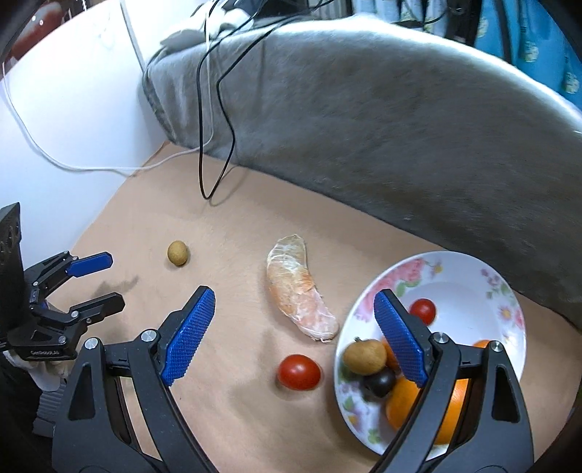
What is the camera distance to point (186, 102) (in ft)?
0.889

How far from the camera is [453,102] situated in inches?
3.87

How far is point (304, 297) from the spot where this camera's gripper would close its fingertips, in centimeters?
5.2

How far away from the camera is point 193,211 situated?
0.278 metres

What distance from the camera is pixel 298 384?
0.134 meters

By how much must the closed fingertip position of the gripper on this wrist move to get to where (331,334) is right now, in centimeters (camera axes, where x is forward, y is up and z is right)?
(3.4, -4.7, 2.9)

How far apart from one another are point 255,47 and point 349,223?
7.96 inches

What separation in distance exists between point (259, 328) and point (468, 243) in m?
0.212

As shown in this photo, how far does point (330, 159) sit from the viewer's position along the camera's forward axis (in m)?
0.212

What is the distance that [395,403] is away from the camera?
0.101 metres

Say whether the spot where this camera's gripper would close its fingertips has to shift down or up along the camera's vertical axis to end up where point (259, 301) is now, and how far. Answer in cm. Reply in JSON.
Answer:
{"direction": "down", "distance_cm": 2.9}

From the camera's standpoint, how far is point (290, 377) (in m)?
0.136

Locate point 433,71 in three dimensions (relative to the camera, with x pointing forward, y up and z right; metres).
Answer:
(0.092, 0.099, 0.087)

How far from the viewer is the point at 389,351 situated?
128 mm

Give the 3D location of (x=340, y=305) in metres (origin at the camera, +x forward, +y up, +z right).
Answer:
(0.186, -0.066, 0.042)

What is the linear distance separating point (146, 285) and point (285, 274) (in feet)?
0.572

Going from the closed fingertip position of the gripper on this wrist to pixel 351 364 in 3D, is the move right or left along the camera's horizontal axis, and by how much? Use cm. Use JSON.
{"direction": "right", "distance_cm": 3.8}

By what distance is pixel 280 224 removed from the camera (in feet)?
0.806

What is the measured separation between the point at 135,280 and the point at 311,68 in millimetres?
296

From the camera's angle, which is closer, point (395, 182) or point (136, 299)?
point (395, 182)

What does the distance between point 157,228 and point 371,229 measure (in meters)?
0.274

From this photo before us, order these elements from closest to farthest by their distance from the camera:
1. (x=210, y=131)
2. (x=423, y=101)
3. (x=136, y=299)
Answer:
(x=423, y=101) < (x=136, y=299) < (x=210, y=131)

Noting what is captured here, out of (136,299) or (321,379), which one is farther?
(136,299)

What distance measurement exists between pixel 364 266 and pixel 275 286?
0.284 feet

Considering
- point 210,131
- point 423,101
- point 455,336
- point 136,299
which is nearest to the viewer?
point 423,101

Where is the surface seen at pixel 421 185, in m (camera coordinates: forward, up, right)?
(0.165, 0.038, 0.109)

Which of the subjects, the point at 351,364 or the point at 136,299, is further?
the point at 136,299
